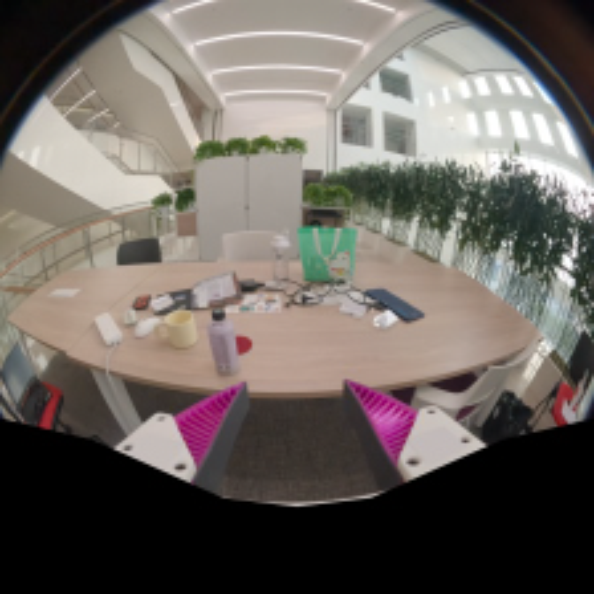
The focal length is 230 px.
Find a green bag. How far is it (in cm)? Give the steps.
Location: (327, 253)
Opposite edges: (300, 254), (354, 254)
Size in pixels = 354 - 300 = 54 px
True size ~ 25.0 cm
Depth = focal length * true size / size in pixels = 230 * 25.0 / 54 = 106.5 cm
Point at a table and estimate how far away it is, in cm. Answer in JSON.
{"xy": [399, 340], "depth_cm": 69.2}
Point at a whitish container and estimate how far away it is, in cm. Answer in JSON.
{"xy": [181, 327], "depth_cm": 59.1}
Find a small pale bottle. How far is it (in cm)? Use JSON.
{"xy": [221, 332], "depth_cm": 48.7}
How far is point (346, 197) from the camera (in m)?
3.28
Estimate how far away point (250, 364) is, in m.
0.58
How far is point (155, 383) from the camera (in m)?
0.49
